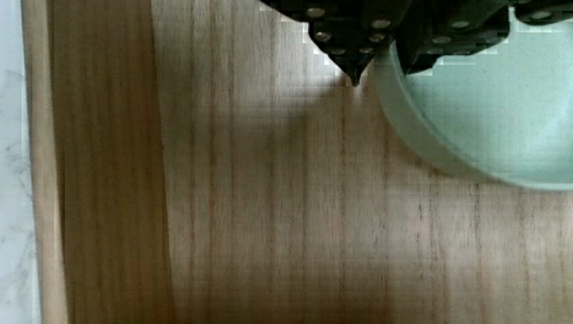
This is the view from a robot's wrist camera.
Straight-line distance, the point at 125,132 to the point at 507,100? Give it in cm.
16.6
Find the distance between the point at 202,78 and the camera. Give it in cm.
21.3
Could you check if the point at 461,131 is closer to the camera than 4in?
no
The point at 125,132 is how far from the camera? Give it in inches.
6.8
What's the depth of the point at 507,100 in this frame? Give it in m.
0.185
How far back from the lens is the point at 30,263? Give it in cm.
25.1
